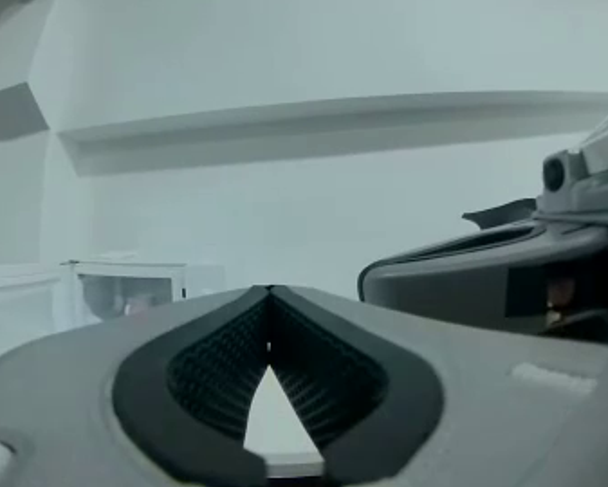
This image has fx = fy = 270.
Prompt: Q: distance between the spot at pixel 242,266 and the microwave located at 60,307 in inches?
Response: 22.6

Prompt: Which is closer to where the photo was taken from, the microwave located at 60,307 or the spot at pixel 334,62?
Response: microwave located at 60,307

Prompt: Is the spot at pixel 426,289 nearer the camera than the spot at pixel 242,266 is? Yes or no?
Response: yes

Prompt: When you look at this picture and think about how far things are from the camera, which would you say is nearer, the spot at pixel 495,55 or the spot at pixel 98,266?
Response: spot at pixel 98,266

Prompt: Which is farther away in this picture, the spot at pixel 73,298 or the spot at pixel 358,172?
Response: spot at pixel 358,172

